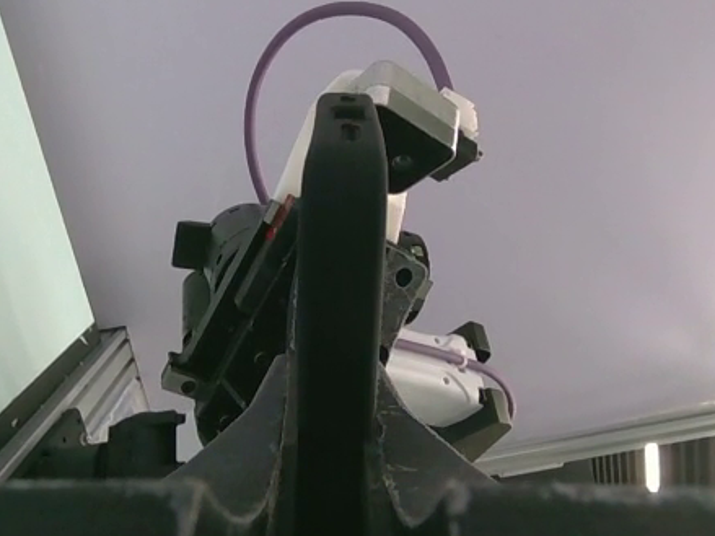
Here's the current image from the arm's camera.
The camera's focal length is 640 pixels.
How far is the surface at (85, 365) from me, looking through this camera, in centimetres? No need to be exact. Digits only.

76

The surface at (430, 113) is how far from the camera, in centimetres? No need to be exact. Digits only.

24

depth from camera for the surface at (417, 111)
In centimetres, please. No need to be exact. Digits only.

24

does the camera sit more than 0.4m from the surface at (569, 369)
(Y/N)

Y

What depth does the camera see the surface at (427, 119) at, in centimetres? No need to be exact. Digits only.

24

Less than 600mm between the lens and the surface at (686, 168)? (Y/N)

N

